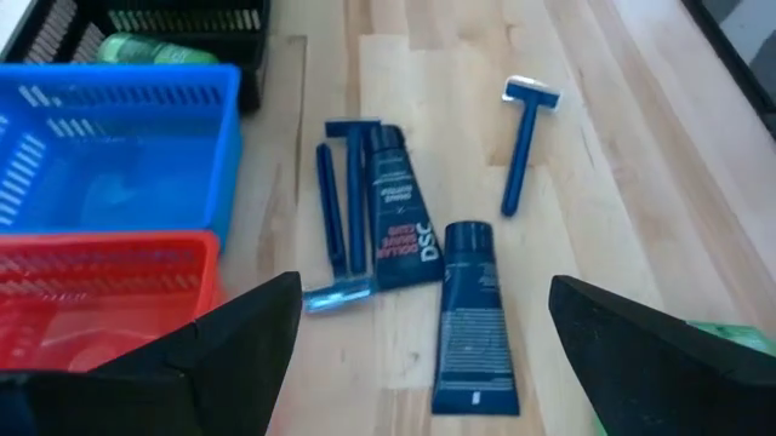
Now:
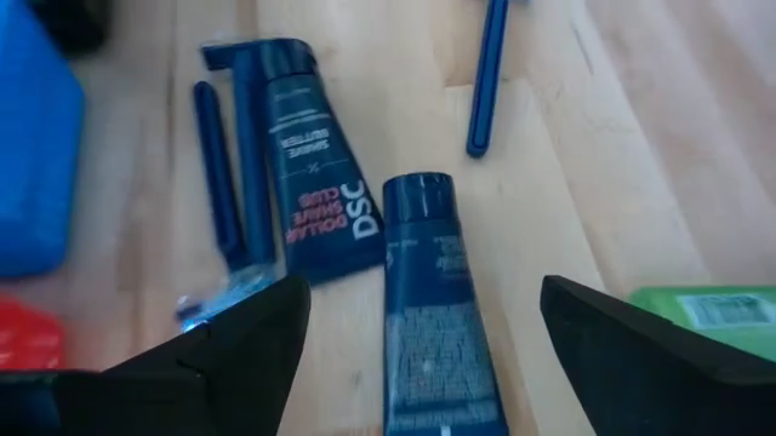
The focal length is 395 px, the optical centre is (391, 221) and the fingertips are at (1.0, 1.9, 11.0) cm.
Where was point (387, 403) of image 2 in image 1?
[437, 371]
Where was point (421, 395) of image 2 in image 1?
[462, 367]
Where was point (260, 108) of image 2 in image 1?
[367, 168]
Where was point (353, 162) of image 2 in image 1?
[424, 210]
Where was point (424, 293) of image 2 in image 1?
[469, 299]
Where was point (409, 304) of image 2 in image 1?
[458, 305]
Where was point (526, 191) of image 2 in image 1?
[542, 243]
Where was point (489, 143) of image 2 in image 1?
[517, 207]
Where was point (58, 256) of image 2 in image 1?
[221, 248]
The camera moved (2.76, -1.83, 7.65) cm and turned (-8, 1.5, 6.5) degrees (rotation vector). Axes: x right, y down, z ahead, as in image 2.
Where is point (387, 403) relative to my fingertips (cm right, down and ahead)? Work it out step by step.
Match in image 1: (437, 371)
Lens distortion: small
Without the rotation = (437, 371) rotated by (8, -1.5, -6.5) degrees = (438, 305)
Shift in y = 305 − 403 = -98 px
Pixels from centre = 305 − 221 = 84 px
Depth = (focal length × move down − pixels from centre × move ahead) ÷ shift = (395 × (-1.83) − 84 × 7.65) ÷ (-98) = (-722.85 − 642.6) ÷ (-98) = -1365.45 ÷ (-98) = 13.9 cm
Right of the camera = (x − centre x) × depth ÷ focal length = (387 − 391) × 13.9 ÷ 395 = -0.1 cm
Down from the camera = (y − centre y) × depth ÷ focal length = (403 − 221) × 13.9 ÷ 395 = 6.4 cm
Offset = (right, down, depth) − fingertips = (-0.1, 6.4, 13.9) − (1.0, 1.9, 11.0) = (-1.1, 4.5, 2.9) cm
Between the fingers? no
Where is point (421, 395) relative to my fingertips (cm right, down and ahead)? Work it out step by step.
Match in image 1: (462, 367)
Lens distortion: small
Without the rotation = (462, 367) rotated by (8, -1.5, -6.5) degrees = (461, 299)
Shift in y = 299 − 395 = -96 px
Pixels from centre = 299 − 221 = 78 px
Depth = (focal length × move down − pixels from centre × move ahead) ÷ shift = (395 × (-1.83) − 78 × 7.65) ÷ (-96) = (-722.85 − 596.7) ÷ (-96) = -1319.55 ÷ (-96) = 13.7 cm
Right of the camera = (x − centre x) × depth ÷ focal length = (421 − 391) × 13.7 ÷ 395 = 1.0 cm
Down from the camera = (y − centre y) × depth ÷ focal length = (395 − 221) × 13.7 ÷ 395 = 6.0 cm
Offset = (right, down, depth) − fingertips = (1.0, 6.0, 13.7) − (1.0, 1.9, 11.0) = (0.0, 4.1, 2.7) cm
Between the fingers? no
